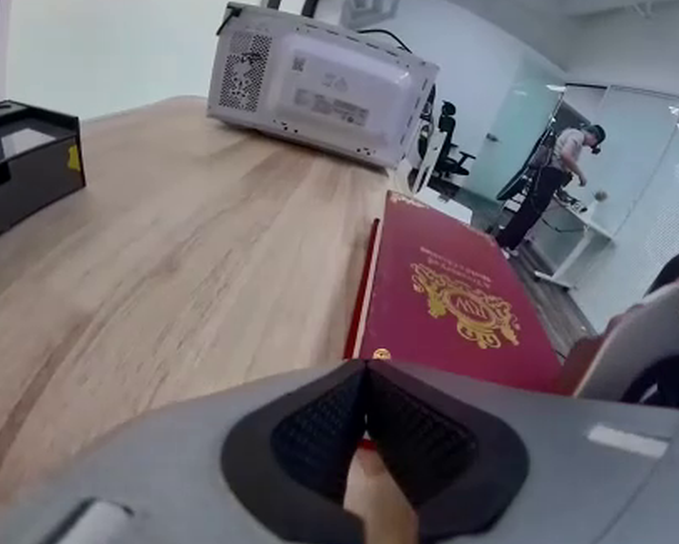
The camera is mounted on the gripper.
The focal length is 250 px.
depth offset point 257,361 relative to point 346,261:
-10 centimetres
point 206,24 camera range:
85 centimetres
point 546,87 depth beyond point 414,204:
211 centimetres
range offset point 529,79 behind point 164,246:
221 centimetres
